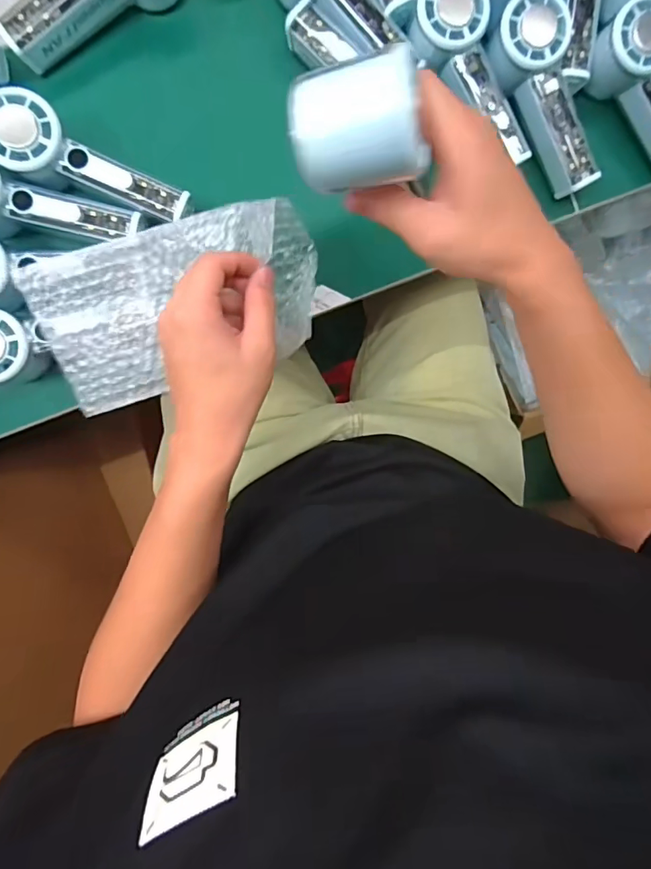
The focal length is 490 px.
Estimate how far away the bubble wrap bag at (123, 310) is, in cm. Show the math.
Edges: (44, 341), (317, 257)
True span ≈ 21.6 cm
Span in the image = √((317 − 44)² + (341 − 257)²) = 286 px
Depth = focal length × true span ÷ span in the image = 490 × 21.6 ÷ 286 = 37.0 cm
